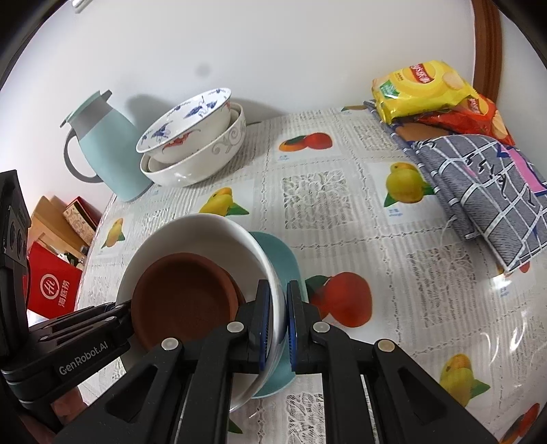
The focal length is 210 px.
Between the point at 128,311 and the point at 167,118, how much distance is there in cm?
36.8

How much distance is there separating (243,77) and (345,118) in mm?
207

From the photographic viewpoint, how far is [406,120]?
0.27m

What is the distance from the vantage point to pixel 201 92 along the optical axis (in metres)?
0.33

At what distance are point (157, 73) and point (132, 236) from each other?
1.059 ft

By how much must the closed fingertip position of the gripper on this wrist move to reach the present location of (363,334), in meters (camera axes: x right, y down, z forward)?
(0.071, 0.050, 0.024)

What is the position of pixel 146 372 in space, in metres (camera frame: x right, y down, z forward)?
(-0.045, 0.048, 0.049)

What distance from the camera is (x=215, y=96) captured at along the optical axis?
31.0cm

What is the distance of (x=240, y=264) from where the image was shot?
0.13m

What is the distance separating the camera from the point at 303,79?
1.058 ft

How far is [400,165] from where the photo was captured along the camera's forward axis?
0.753ft

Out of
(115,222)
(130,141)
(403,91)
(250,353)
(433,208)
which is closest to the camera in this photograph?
(250,353)

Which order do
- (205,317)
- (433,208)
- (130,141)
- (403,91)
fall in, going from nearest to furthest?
1. (205,317)
2. (433,208)
3. (403,91)
4. (130,141)

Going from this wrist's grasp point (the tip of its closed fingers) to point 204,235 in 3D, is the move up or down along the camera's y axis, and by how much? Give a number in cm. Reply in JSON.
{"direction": "up", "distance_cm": 3.4}

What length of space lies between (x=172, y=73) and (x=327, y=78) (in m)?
0.30

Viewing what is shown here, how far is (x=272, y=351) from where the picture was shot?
0.269ft

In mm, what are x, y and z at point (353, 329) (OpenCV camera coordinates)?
(65, 82, 158)

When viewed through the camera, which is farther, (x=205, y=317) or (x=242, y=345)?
(x=205, y=317)

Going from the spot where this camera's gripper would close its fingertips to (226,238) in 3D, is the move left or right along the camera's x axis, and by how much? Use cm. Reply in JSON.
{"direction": "left", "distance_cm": 3.3}

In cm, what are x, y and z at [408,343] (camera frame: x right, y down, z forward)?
(11.2, 9.5, 13.7)

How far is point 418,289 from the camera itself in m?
0.16

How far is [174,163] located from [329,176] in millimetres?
219

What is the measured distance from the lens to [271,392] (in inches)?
4.50

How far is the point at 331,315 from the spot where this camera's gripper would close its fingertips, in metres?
0.07

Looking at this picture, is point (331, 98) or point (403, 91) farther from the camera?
point (331, 98)

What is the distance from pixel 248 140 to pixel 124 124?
0.25 m

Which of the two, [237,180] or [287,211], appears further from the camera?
[237,180]
